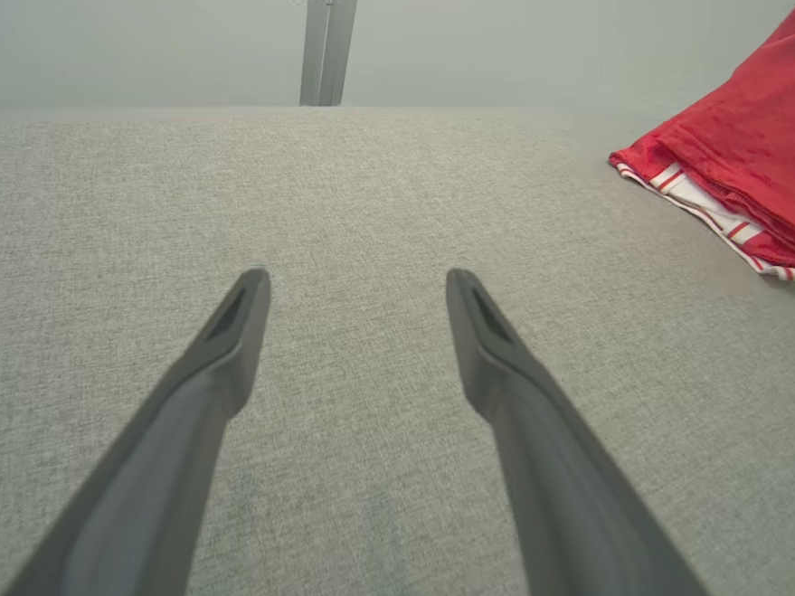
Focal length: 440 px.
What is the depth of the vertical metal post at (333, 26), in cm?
66.0
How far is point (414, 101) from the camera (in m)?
0.771
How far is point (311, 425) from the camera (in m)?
0.164
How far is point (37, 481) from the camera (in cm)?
13.5
